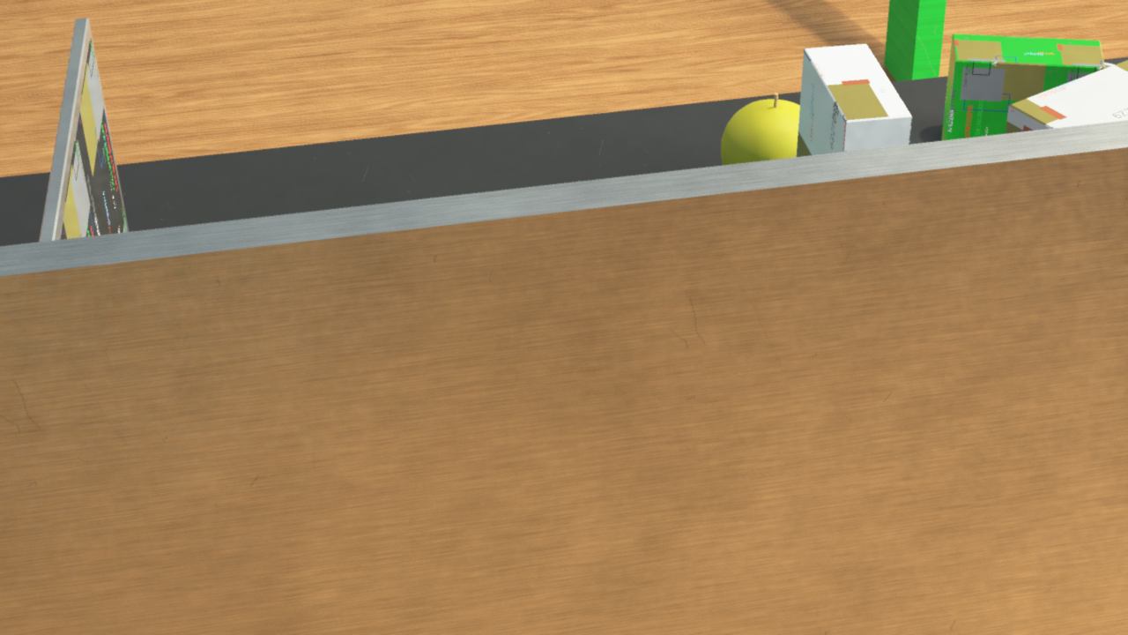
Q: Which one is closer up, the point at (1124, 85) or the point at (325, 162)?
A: point at (1124, 85)
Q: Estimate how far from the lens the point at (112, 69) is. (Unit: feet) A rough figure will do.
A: 11
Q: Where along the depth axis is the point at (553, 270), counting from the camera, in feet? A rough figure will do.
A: 3
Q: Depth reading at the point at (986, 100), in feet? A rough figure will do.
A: 6
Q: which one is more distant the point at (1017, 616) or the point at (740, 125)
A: point at (740, 125)
